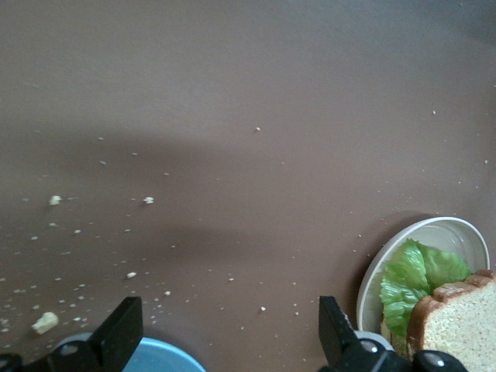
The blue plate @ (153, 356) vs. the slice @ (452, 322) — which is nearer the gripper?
The blue plate is nearest.
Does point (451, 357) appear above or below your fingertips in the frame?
Point (451, 357) appears below the fingertips in the frame.
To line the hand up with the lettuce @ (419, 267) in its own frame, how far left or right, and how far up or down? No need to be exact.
To line the gripper up with the lettuce @ (419, 267) in its own frame, it should move 0.20 meters to the right and 0.04 meters down.
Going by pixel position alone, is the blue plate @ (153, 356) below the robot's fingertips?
Yes.
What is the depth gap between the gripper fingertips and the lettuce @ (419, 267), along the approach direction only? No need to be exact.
Looks like 0.17 meters.
